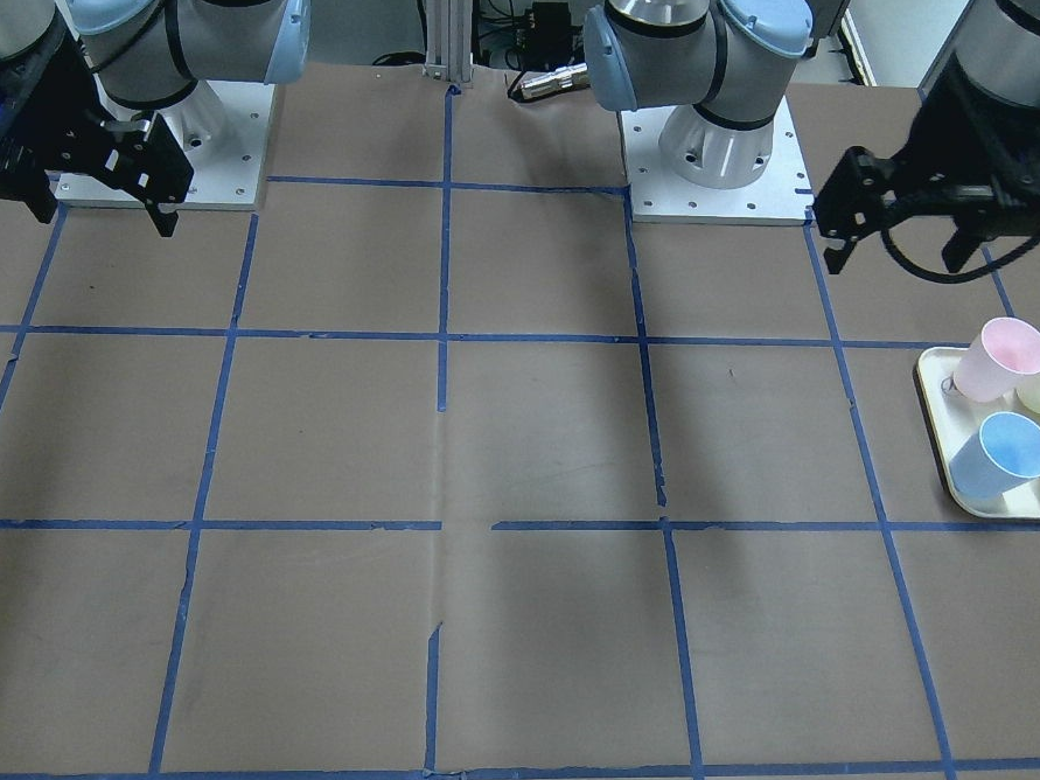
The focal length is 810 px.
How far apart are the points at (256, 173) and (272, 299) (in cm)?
20.4
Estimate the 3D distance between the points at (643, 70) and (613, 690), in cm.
66.9
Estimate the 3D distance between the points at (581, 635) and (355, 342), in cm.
42.2
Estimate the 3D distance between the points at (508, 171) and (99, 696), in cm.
78.6
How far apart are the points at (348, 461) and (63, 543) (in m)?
0.295
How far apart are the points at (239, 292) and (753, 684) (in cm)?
72.5
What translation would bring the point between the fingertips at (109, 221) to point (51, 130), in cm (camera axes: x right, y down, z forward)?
2.6, -2.6, -12.4
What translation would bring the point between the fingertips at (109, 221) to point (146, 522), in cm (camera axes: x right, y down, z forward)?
-7.4, 25.9, 23.0
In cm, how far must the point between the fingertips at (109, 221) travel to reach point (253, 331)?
35.5
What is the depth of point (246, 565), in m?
0.828
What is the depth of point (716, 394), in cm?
94.7
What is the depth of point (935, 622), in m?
0.827
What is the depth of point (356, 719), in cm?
75.0
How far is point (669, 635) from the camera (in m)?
0.808
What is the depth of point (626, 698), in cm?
77.3
